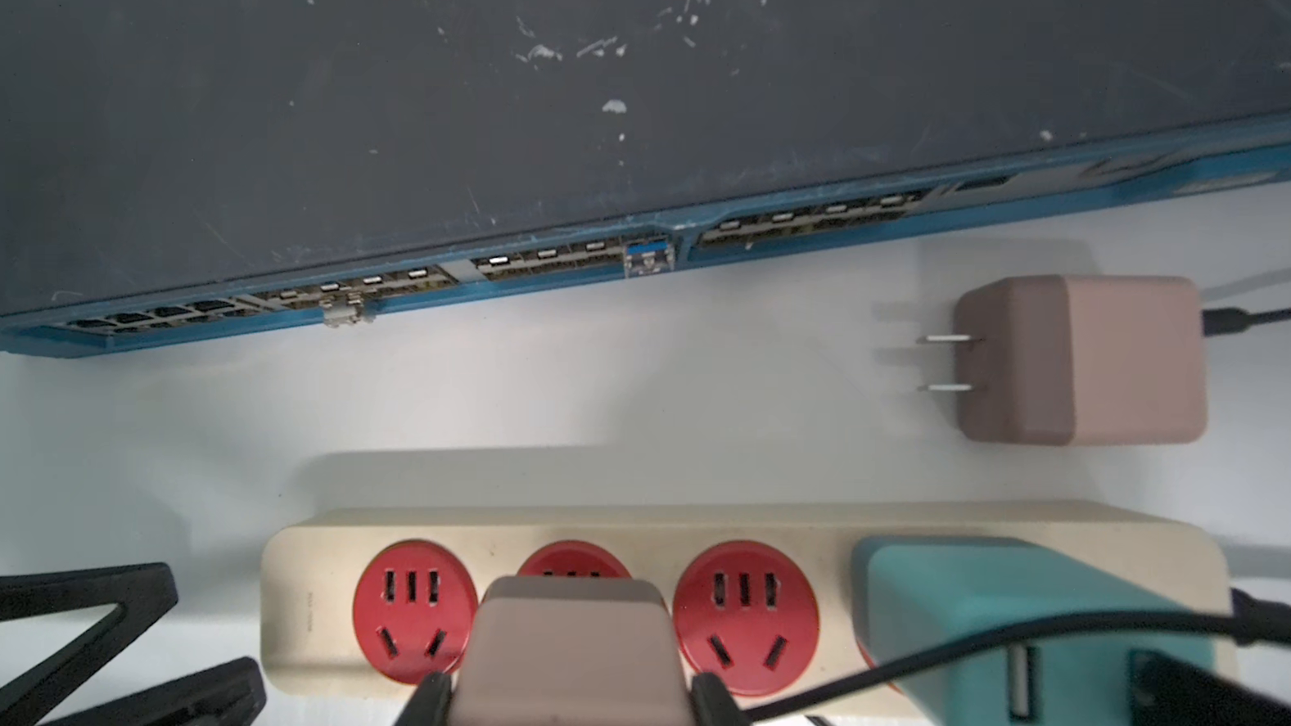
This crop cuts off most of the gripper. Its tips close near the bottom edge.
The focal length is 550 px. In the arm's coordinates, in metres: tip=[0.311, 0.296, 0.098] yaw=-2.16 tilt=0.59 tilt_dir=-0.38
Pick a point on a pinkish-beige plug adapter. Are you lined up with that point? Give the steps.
Pinkish-beige plug adapter: pixel (1075, 350)
Where the gripper would land: (571, 700)
Error right in the picture ≈ 0.120 m
Error up in the picture ≈ 0.065 m
Picture right, in the arm's axes = (cos(yaw), sin(yaw)) = (cos(-2.16), sin(-2.16)) = (-0.556, -0.831)
Picture up, in the arm's axes = (-sin(yaw), cos(yaw)) = (0.831, -0.556)
Move = error right · picture right + error up · picture up = 0.120 · (-0.556, -0.831) + 0.065 · (0.831, -0.556) = (-0.013, -0.136) m
Goal = tip + move = (0.311, 0.296) + (-0.013, -0.136) = (0.298, 0.160) m
Length of the move = √((-0.013)² + (-0.136)²) = 0.137 m
Lined up (within 0.02 m)? 0.137 ≥ 0.02, so no
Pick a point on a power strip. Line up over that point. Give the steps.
Power strip: pixel (1157, 552)
Where the gripper would land: (571, 700)
Error right in the picture ≈ 0.136 m
Error up in the picture ≈ 0.019 m
Picture right, in the arm's axes = (cos(yaw), sin(yaw)) = (cos(-2.16), sin(-2.16)) = (-0.556, -0.831)
Picture up, in the arm's axes = (-sin(yaw), cos(yaw)) = (0.831, -0.556)
Move = error right · picture right + error up · picture up = 0.136 · (-0.556, -0.831) + 0.019 · (0.831, -0.556) = (-0.060, -0.124) m
Goal = tip + move = (0.311, 0.296) + (-0.060, -0.124) = (0.251, 0.172) m
Length of the move = √((-0.060)² + (-0.124)²) = 0.138 m
Lined up before moving (within 0.02 m)? 0.138 ≥ 0.02, so no
